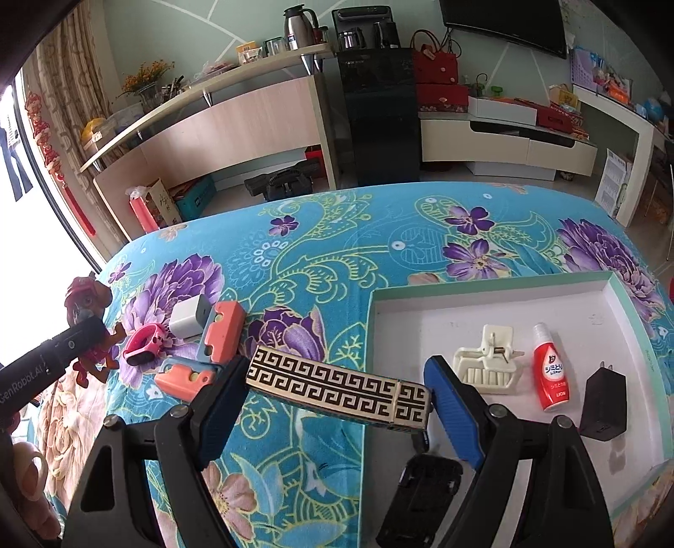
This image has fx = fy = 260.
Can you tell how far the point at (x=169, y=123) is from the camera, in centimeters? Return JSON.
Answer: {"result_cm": 120.7}
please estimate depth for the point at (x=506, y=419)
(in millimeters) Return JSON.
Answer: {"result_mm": 62}
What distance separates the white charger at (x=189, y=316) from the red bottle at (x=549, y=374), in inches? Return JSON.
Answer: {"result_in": 13.2}
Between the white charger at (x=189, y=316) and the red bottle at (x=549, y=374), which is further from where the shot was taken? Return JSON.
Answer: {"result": "white charger"}
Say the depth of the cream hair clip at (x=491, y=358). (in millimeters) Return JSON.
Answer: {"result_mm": 138}
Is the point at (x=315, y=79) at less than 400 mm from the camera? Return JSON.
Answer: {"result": false}
